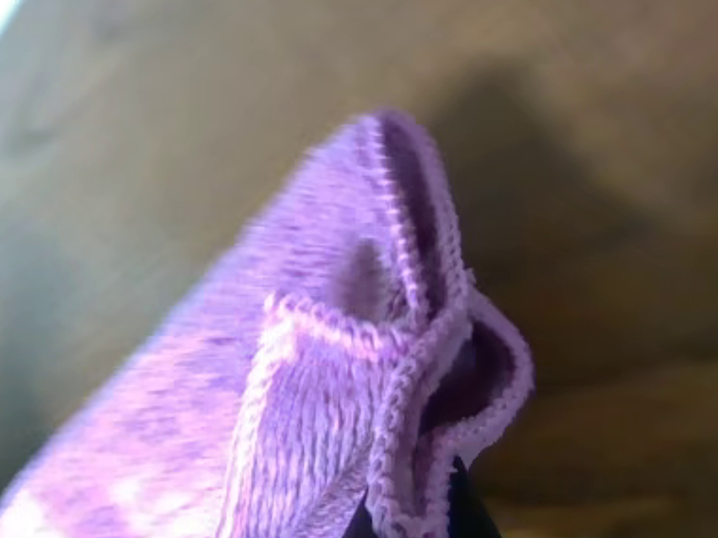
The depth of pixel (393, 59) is 16cm.
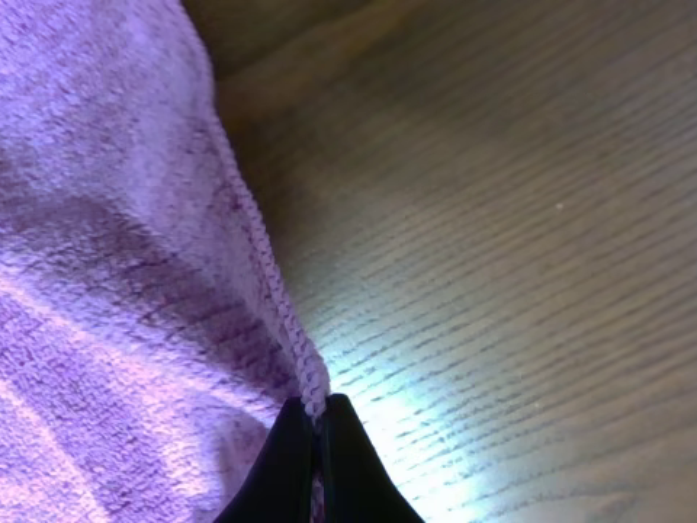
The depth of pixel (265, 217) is 16cm.
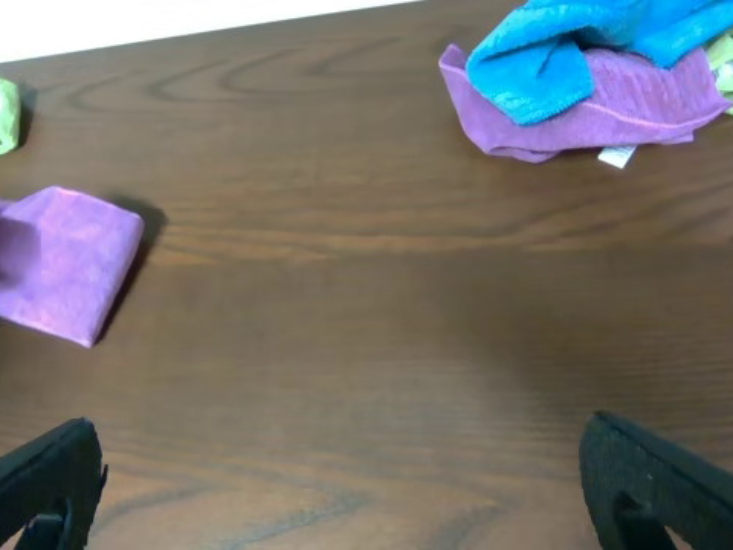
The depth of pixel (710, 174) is 40cm.
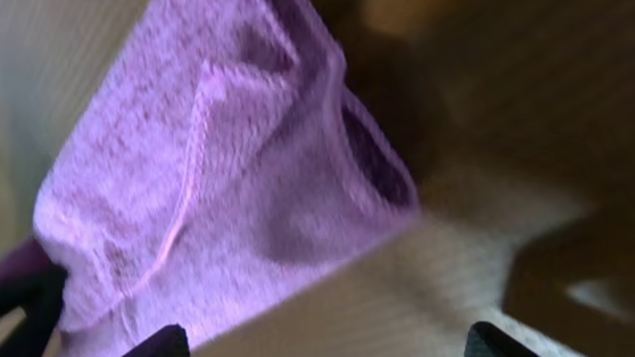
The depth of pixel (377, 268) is 12cm.
